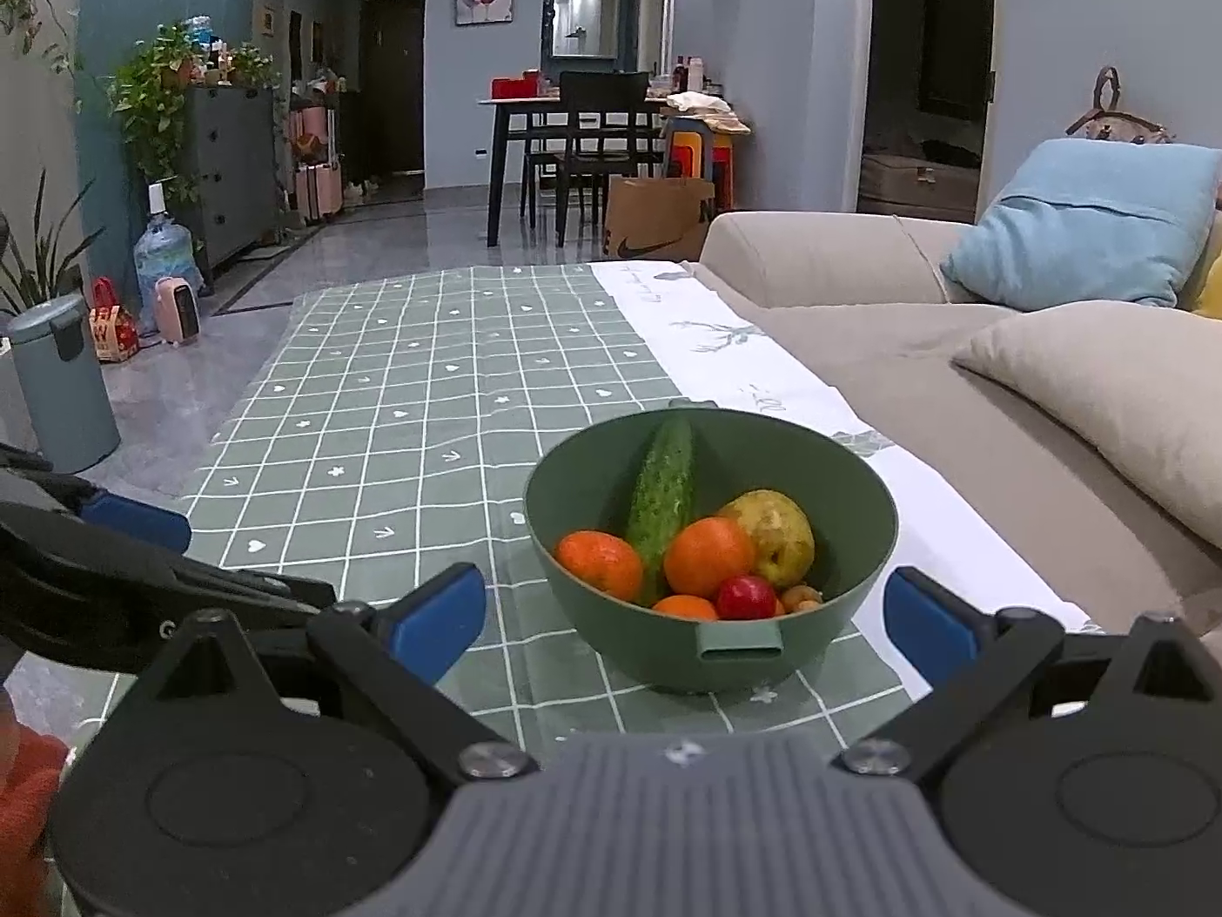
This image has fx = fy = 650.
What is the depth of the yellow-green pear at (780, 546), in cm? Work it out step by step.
Physical size ≈ 6.0 cm
Opposite edges: (748, 491), (803, 583)
Size in the image = sqrt((803 - 748)^2 + (583 - 491)^2) = 107 px
Distance from the camera = focal length * physical size / size in the image = 650 * 6.0 / 107 = 36.4 cm
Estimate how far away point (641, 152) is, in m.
3.063
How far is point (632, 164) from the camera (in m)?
3.025
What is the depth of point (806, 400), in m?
0.635
